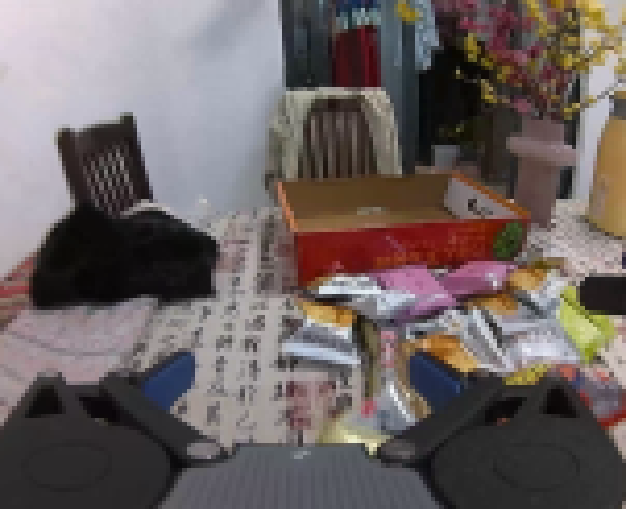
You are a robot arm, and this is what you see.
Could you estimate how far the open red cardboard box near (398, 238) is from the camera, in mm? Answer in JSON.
{"answer_mm": 353}

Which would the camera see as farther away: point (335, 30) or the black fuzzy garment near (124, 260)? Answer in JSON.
{"answer": "point (335, 30)"}

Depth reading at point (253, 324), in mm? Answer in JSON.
{"answer_mm": 320}

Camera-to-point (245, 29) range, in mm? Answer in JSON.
{"answer_mm": 1477}

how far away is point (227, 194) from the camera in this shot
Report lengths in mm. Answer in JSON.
{"answer_mm": 1814}

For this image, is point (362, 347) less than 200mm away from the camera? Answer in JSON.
{"answer": false}

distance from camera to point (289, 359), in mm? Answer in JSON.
{"answer_mm": 275}

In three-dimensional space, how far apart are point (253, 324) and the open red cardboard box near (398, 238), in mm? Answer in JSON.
{"answer_mm": 177}

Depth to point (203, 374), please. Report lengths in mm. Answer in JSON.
{"answer_mm": 260}

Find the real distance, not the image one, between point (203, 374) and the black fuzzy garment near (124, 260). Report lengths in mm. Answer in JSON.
{"answer_mm": 192}

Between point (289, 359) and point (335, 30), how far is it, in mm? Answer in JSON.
{"answer_mm": 1384}

